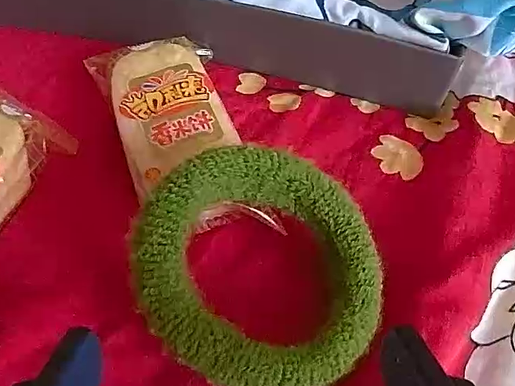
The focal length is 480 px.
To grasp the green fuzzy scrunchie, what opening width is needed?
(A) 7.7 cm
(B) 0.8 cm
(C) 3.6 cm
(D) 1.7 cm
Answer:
(A) 7.7 cm
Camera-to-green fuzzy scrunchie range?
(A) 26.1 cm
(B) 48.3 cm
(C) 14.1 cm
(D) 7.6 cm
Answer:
(C) 14.1 cm
